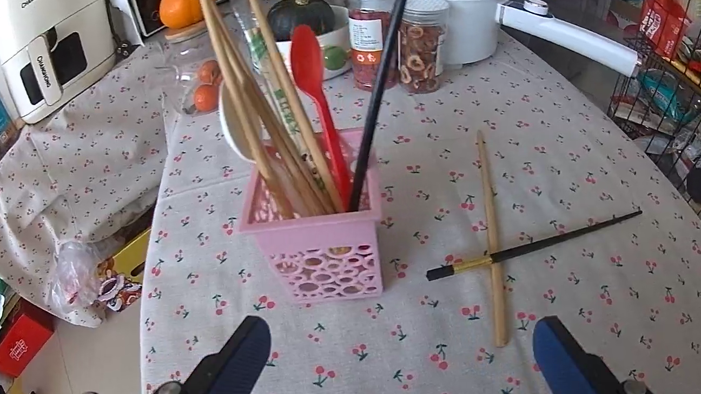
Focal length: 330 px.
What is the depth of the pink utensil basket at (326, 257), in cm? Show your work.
True span: about 6.7 cm
Edges: (253, 237), (376, 228)
Span in pixels = sqrt((376 - 253)^2 + (237 - 228)^2) = 123 px
Distance = focal length * true span / span in pixels = 330 * 6.7 / 123 = 18.0 cm
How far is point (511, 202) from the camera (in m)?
0.295
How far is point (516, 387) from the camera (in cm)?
19.8
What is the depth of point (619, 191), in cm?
30.5
